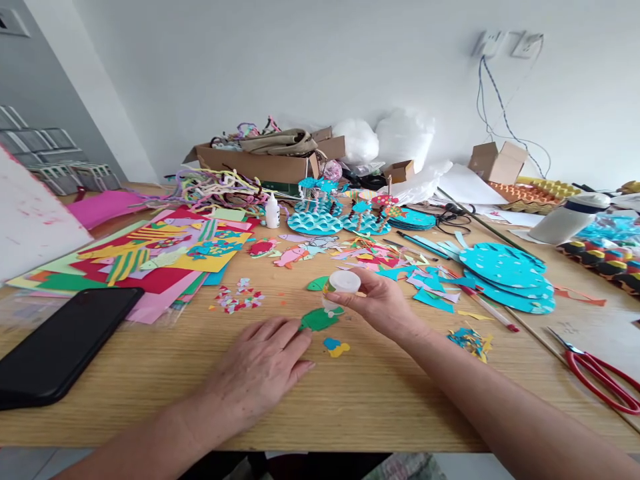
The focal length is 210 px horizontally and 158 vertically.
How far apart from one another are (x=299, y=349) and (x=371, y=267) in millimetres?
242

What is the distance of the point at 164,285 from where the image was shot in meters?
0.321

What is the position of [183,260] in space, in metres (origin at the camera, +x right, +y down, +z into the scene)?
(-0.237, 0.047, 0.368)

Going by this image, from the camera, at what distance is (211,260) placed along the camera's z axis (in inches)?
14.71

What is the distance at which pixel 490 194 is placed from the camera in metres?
0.852

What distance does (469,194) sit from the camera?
884 mm

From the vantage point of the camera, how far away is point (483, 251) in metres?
0.486

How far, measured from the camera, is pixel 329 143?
818mm

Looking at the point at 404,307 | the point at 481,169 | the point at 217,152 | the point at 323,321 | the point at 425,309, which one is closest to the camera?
the point at 404,307

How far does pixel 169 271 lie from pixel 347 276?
0.299 meters

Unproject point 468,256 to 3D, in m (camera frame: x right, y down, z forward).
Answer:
(0.330, 0.050, 0.457)

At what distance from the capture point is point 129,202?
0.556 m

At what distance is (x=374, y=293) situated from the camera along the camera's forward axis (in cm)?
23.1

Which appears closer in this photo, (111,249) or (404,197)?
(111,249)

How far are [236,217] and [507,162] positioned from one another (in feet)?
4.074

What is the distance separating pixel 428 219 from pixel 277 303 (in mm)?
514

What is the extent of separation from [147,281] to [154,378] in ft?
0.584

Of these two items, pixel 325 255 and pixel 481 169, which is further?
pixel 481 169

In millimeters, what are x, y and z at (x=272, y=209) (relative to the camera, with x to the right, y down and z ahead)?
(-110, -96, 488)

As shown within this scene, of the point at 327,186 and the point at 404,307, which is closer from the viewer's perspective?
the point at 404,307

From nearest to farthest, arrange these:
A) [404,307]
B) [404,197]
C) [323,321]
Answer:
[404,307] < [323,321] < [404,197]

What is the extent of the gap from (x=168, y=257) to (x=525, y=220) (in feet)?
3.572

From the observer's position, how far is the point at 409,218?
1.974 feet
